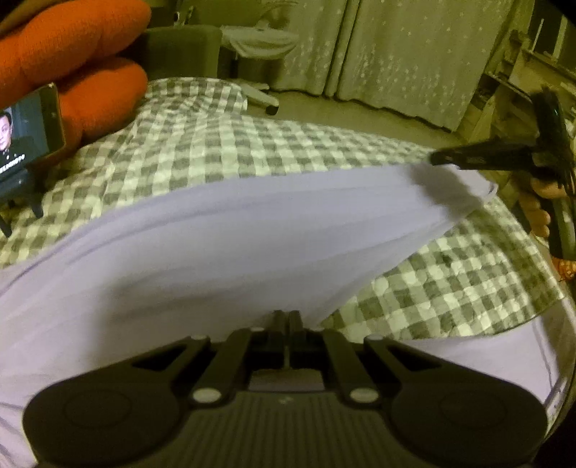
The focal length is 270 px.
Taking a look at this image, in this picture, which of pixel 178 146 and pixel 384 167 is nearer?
pixel 178 146

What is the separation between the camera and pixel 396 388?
6.5 cm

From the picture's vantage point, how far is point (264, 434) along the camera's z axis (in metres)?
0.048

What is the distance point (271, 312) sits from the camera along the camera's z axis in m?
0.170

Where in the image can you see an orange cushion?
(72, 47)

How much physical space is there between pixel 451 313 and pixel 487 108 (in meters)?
2.261

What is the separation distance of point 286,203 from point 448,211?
0.205 metres

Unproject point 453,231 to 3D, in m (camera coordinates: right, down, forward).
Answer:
(0.193, -0.025, 0.264)

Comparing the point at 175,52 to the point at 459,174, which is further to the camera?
the point at 175,52

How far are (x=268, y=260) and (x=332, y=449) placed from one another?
0.155m

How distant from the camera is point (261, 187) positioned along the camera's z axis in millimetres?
240

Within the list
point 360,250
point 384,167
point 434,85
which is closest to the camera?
point 360,250

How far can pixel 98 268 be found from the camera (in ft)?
0.535

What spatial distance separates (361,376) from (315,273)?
0.126 metres

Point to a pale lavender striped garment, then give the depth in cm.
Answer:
[223,245], 19.3 cm

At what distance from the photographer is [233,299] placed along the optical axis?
0.558 ft

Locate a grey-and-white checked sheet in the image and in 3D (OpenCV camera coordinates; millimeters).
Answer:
(216, 144), at (-75, -120, 274)

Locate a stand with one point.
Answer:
(21, 184)

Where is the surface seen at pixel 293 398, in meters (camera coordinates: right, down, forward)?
(0.002, 0.036, 0.061)

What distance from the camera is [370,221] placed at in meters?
0.239

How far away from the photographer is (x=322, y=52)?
4.483 ft
